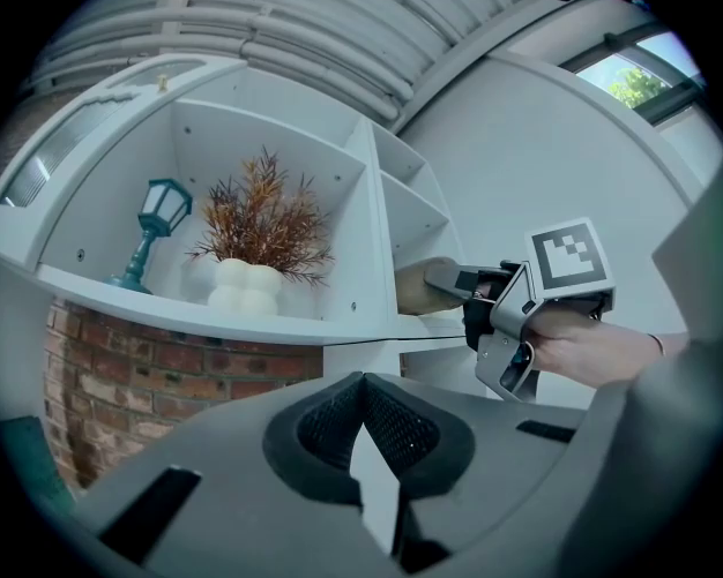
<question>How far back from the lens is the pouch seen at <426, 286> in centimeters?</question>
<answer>Close to 22.0 cm.</answer>
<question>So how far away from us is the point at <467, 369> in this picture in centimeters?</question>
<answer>The camera is 34.4 cm from the point at <467, 369>.</answer>
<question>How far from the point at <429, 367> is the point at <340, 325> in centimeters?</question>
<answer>Looks like 37.4 cm.</answer>
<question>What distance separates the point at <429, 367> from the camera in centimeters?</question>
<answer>I'd estimate 43.1 cm.</answer>
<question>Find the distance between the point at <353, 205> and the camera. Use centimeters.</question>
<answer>The camera is 31.0 cm from the point at <353, 205>.</answer>
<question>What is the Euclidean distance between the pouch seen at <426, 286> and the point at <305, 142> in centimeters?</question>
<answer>Around 31.9 cm.</answer>
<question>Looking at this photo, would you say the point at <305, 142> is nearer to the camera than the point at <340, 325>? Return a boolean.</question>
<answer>false</answer>
